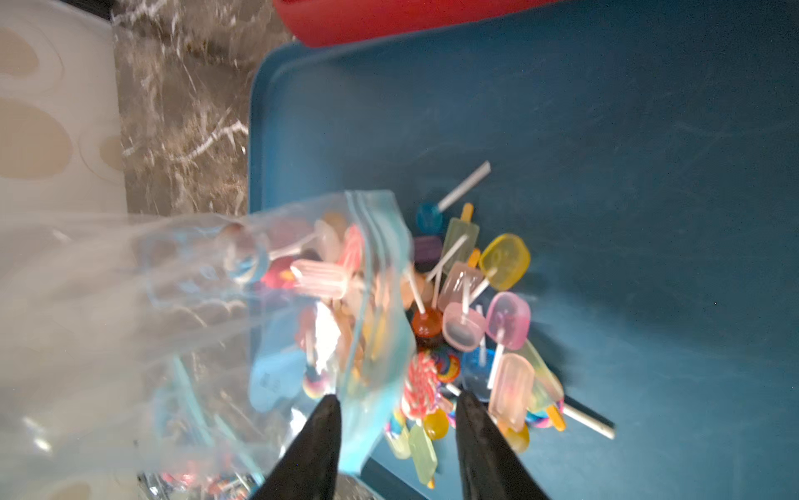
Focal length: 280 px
> displacement to the blue tray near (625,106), fingertip origin, gripper axes
Right: 84 millimeters, then up: 85 millimeters, then forward: 54 millimeters
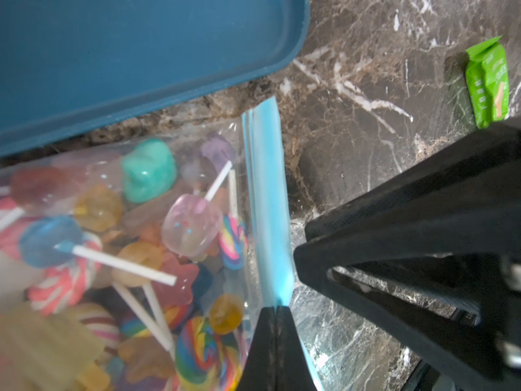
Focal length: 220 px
> displacement to the blue tray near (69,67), fingertip origin, gripper axes
Left: 74 millimeters, then up: 91 millimeters, then forward: 28 millimeters
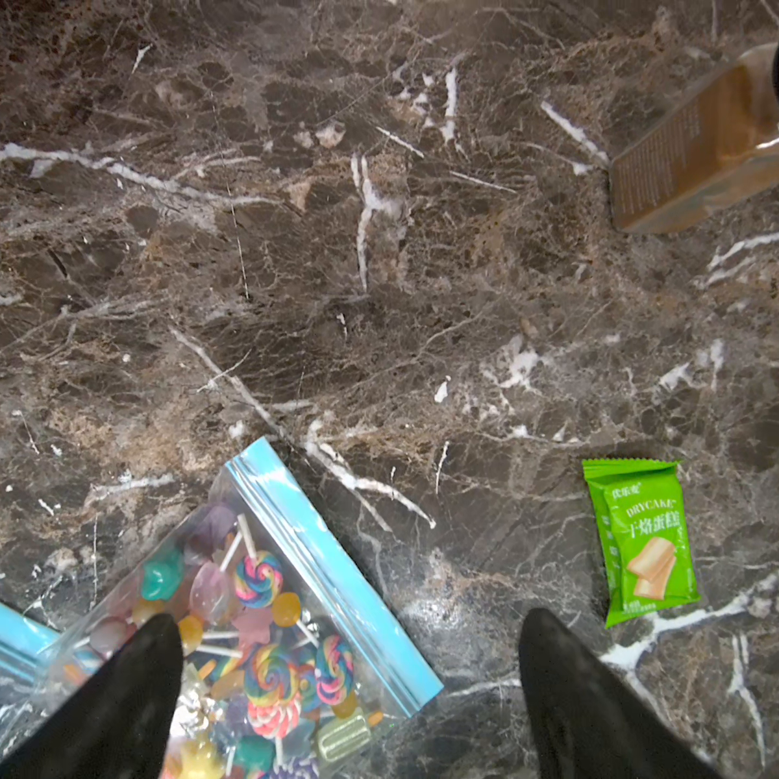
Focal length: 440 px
> displacement to the marble, fingertip origin, gripper axes
Left: 48 millimeters, then up: 59 millimeters, then forward: 187 millimeters
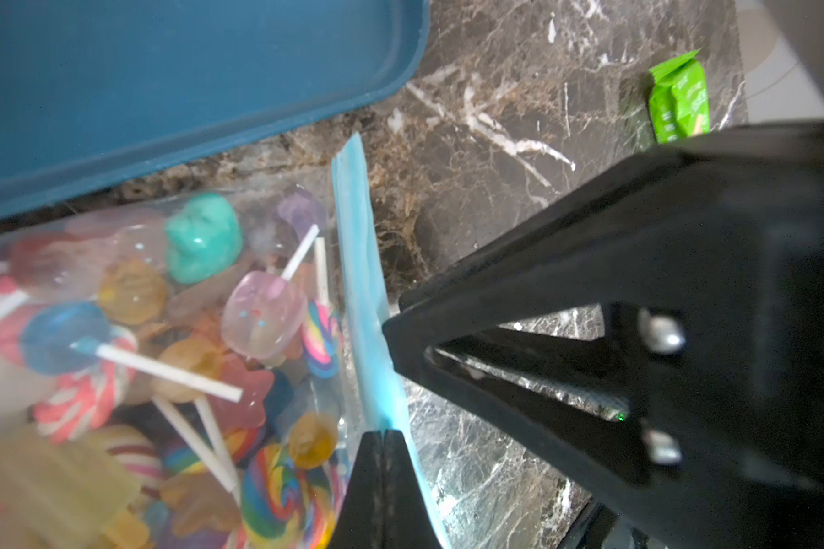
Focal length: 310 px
> displacement to the blue tray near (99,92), fingertip origin, gripper axes
Left: 73 millimeters, then up: 92 millimeters, then forward: 29 millimeters
